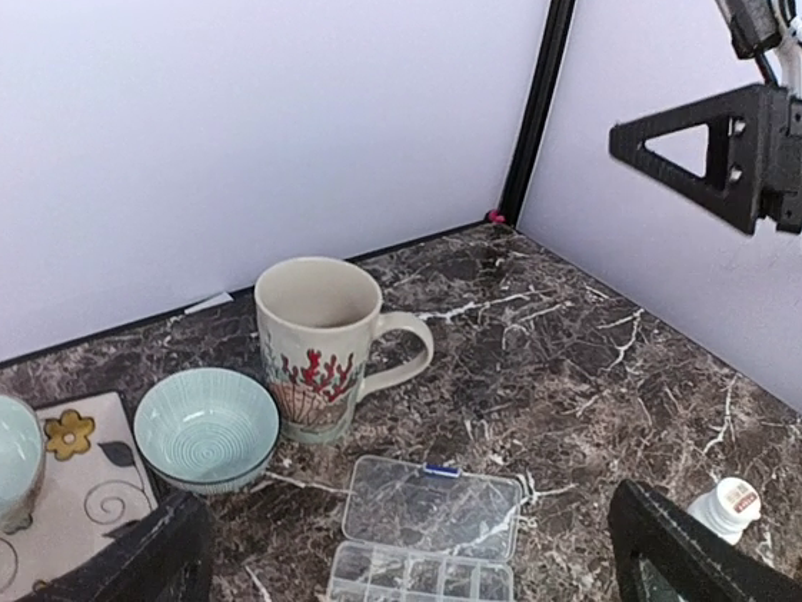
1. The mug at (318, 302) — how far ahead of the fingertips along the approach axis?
11 inches
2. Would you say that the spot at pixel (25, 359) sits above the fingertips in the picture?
yes
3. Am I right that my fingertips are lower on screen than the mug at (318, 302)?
yes
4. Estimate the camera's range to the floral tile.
12 inches
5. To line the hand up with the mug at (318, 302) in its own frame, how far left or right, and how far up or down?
3 inches left, 4 inches down
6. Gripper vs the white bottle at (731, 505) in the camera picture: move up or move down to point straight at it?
down
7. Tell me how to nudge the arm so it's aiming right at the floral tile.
9 inches left, 8 inches down
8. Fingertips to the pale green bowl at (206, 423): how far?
13 inches
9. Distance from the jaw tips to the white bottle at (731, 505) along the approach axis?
4 inches
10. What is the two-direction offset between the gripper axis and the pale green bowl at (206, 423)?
6 inches left, 7 inches down
